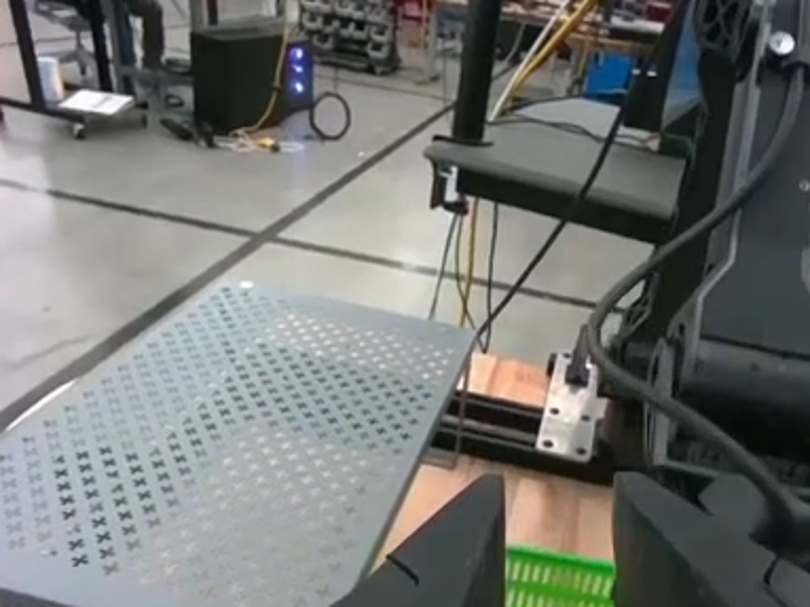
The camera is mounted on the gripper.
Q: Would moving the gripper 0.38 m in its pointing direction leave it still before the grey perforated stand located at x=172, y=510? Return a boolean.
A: false
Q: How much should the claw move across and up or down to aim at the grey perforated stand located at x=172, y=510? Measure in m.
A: left by 0.176, down by 0.124
